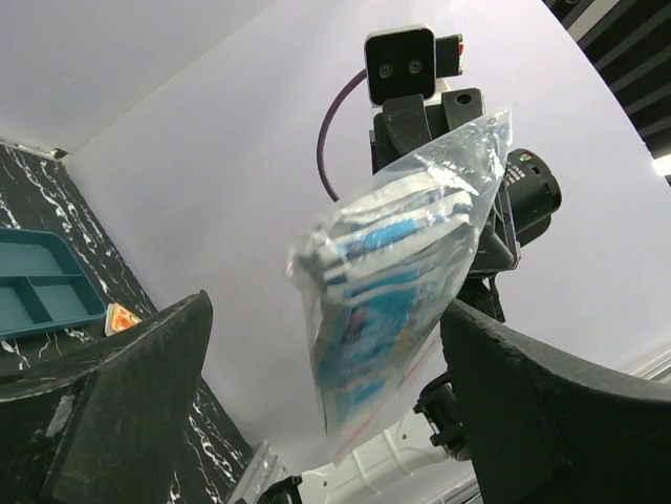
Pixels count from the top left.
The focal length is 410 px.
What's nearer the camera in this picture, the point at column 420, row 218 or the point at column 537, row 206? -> point at column 420, row 218
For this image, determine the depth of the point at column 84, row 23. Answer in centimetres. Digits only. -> 64.5
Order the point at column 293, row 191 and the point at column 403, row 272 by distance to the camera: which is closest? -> point at column 403, row 272
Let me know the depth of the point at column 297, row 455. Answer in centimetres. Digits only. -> 84.3
